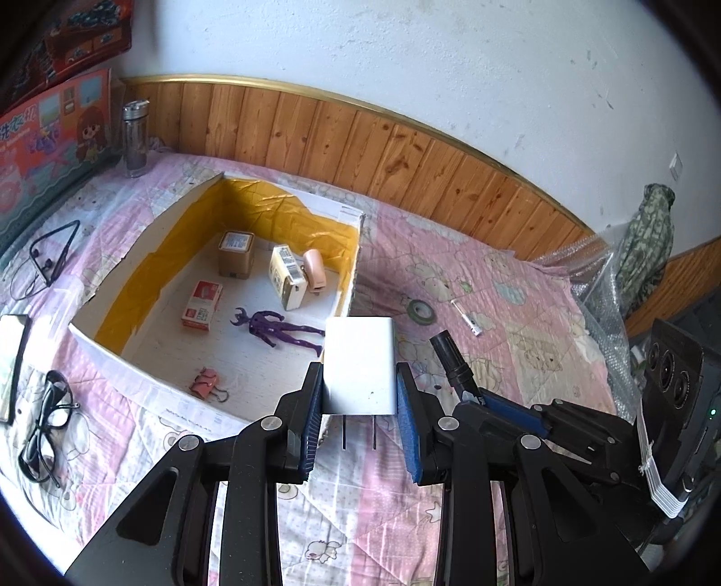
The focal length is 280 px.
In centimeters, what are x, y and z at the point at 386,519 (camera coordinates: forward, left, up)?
(22.7, -3.2, -22.9)

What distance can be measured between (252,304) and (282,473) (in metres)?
0.31

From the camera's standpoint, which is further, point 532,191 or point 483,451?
point 532,191

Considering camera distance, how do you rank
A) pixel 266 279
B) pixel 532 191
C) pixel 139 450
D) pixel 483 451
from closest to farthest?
1. pixel 483 451
2. pixel 139 450
3. pixel 266 279
4. pixel 532 191

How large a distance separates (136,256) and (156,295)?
74 mm

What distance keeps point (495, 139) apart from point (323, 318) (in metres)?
0.53

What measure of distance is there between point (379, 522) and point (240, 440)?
25.2 centimetres

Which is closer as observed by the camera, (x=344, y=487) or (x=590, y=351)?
(x=344, y=487)

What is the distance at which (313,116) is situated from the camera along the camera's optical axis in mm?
479

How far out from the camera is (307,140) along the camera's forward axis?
521 millimetres

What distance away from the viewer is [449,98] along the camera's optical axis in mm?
428

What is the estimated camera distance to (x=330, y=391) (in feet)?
0.34

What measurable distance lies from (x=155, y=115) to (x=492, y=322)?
0.90 m

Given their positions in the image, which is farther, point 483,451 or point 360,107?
point 360,107

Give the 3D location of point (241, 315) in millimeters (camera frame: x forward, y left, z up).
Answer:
(325, 143, -14)

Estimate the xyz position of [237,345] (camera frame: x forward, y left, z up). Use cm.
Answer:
(30.4, 14.1, -4.9)

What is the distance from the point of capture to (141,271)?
231 millimetres

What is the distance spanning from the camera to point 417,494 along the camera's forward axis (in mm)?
253

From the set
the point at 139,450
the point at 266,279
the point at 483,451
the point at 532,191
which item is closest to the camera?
the point at 483,451

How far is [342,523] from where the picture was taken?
0.22m

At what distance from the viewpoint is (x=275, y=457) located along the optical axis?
0.222ft

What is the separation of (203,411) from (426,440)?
0.518 ft

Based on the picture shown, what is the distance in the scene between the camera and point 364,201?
23.28 inches
